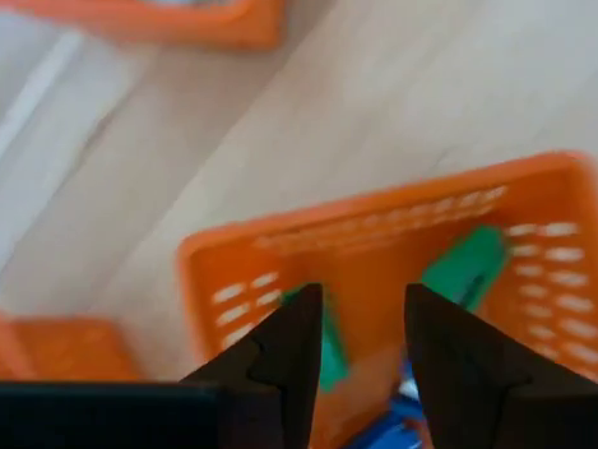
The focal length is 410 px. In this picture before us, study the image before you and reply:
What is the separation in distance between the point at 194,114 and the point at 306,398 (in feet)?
0.454

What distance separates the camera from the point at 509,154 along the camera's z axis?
0.150 metres

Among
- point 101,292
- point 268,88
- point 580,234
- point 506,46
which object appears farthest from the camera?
point 101,292

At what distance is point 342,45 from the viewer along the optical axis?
16.5cm

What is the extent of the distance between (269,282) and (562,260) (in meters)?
0.099

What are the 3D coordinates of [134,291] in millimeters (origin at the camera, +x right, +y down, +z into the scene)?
(-74, 30, 191)

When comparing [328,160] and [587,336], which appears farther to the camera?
[328,160]

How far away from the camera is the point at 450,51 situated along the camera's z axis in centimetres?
15.5

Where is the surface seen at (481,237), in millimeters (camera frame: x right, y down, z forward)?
(66, 5, 145)

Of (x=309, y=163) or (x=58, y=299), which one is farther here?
(x=58, y=299)

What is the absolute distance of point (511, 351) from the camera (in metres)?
0.066

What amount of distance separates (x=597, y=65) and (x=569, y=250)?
0.257 feet

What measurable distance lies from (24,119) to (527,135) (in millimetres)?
221

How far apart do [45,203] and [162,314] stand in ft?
0.256

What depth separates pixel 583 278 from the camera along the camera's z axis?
0.108 metres

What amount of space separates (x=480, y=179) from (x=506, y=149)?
60 mm

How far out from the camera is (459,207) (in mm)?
131

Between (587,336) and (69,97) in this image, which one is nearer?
(587,336)

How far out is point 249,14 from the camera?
0.119 metres

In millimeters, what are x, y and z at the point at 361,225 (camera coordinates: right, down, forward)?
(20, 0, 132)

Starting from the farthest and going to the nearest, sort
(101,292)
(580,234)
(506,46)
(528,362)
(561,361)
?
(101,292) → (506,46) → (561,361) → (580,234) → (528,362)

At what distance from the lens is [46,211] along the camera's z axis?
0.657 feet

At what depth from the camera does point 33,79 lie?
0.200 m
